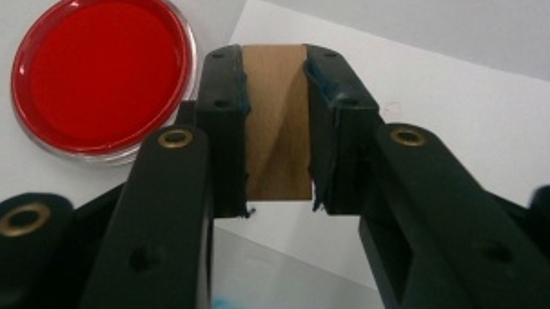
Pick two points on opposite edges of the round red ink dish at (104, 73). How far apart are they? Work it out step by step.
True size ≈ 7.7 cm
Opposite edges: (36, 136), (170, 3)
Size in the image = √((170 - 36)² + (136 - 3)²) = 189 px
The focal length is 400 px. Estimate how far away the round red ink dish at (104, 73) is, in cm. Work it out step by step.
Distance from the camera = focal length · true size / size in the image = 400 · 7.7 / 189 = 16.3 cm
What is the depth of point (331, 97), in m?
0.084
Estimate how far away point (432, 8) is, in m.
0.177
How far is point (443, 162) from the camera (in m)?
0.070
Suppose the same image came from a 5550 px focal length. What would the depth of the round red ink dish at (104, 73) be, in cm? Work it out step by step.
Distance from the camera = focal length · true size / size in the image = 5550 · 7.7 / 189 = 226.1 cm
